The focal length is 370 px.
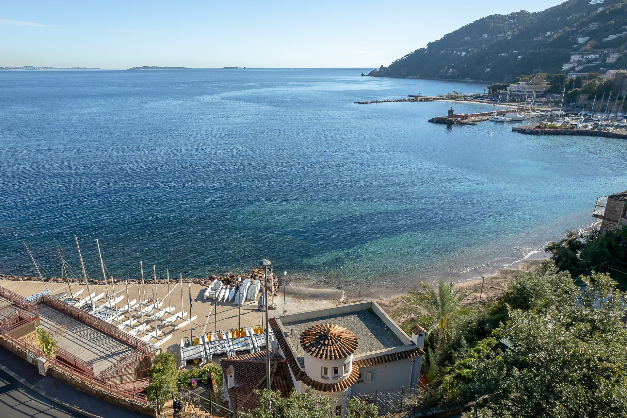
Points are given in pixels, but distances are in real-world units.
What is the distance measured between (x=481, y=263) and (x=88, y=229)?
45781mm

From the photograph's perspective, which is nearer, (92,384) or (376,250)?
(92,384)

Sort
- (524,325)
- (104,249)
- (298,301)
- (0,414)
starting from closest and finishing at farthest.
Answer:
1. (524,325)
2. (0,414)
3. (298,301)
4. (104,249)

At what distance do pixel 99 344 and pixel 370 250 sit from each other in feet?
96.9

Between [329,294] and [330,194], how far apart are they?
2588cm

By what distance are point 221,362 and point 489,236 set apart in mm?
37981

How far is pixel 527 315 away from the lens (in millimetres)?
11008

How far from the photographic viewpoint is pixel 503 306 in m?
22.4

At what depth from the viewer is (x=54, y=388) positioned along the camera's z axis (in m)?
14.5

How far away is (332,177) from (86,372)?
2133 inches

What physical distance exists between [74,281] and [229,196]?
24.9m

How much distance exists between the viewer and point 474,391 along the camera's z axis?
37.2 ft

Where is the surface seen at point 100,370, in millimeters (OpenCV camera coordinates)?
(-9754, 7381, 17109)

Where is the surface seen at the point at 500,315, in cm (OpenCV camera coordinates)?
(1043, 597, 2086)

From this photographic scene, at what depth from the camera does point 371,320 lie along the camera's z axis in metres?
19.5

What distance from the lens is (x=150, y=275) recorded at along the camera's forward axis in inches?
1484

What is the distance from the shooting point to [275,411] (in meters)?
10.6

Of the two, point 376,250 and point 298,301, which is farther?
point 376,250

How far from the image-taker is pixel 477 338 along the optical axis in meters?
20.9

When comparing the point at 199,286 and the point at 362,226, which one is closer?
the point at 199,286

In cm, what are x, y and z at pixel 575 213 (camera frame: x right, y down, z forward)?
(3682, 69, 5238)

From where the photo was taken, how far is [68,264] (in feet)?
128

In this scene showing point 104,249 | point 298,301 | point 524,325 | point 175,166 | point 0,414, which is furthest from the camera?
point 175,166
